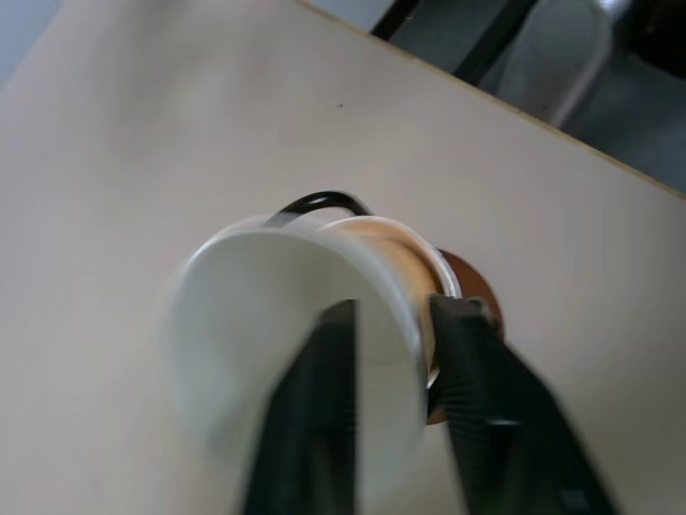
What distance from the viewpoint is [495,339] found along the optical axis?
0.08 meters

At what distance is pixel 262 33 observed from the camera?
13.18 inches

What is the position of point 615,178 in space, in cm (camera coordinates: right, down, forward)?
(15.4, -4.6, 23.6)

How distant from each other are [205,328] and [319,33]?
0.27m

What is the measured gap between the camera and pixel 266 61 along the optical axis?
0.33 metres

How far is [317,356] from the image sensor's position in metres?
0.08

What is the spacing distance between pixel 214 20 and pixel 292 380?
0.38 metres

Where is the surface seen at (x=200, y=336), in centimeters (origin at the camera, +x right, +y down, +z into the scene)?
(-4.1, 2.2, 12.1)

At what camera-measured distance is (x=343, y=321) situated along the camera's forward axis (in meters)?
0.08

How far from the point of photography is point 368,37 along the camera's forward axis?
11.86 inches

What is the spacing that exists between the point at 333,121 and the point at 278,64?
7.3 centimetres

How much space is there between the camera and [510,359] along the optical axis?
75 mm

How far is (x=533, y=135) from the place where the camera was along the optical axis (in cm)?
25.4

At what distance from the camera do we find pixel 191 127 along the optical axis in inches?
13.61

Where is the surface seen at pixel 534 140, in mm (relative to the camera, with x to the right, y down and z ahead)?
(115, -72, 253)
